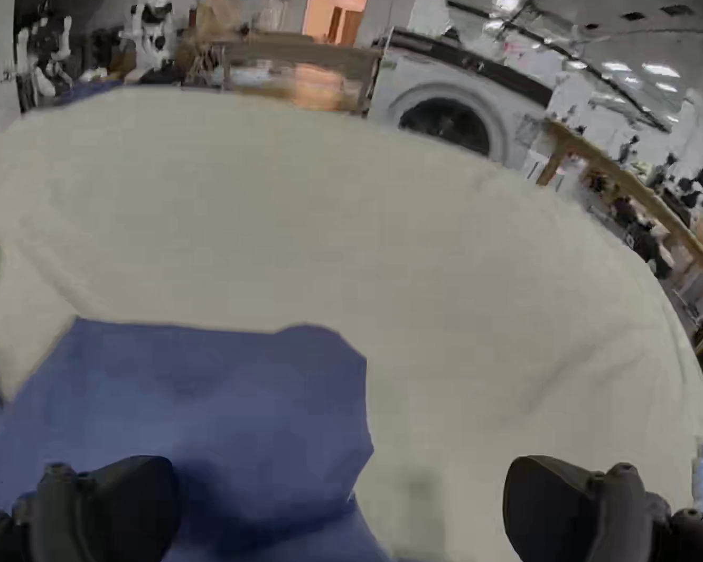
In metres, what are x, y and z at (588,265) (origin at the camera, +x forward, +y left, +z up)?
(0.357, -0.351, 0.033)

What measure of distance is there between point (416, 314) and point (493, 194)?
331 mm

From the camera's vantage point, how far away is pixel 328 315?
184 millimetres

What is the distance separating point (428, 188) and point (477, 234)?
99 mm

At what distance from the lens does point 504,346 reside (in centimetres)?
19.9

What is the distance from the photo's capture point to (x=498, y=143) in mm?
911

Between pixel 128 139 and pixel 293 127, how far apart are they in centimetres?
26.9

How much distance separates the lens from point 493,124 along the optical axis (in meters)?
0.88

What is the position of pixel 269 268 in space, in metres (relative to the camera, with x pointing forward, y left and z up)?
(0.203, 0.057, 0.009)

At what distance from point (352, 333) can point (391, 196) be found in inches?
7.84

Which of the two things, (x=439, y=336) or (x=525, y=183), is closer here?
(x=439, y=336)

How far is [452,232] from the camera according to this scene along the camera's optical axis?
30.0cm

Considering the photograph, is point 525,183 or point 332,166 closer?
point 332,166

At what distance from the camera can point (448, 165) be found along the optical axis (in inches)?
18.66

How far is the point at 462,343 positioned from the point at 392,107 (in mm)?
1016

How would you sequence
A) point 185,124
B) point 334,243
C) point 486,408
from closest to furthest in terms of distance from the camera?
point 486,408, point 334,243, point 185,124

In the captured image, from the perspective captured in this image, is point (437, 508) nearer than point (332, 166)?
Yes

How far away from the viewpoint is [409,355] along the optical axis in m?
0.17

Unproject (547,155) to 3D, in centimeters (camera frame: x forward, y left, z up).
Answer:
(88.5, -70.3, 47.2)

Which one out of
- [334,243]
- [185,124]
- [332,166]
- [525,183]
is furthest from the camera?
[525,183]

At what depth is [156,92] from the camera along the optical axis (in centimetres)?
63.1

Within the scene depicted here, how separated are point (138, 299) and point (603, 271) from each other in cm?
56.8

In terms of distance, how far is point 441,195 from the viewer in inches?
14.36
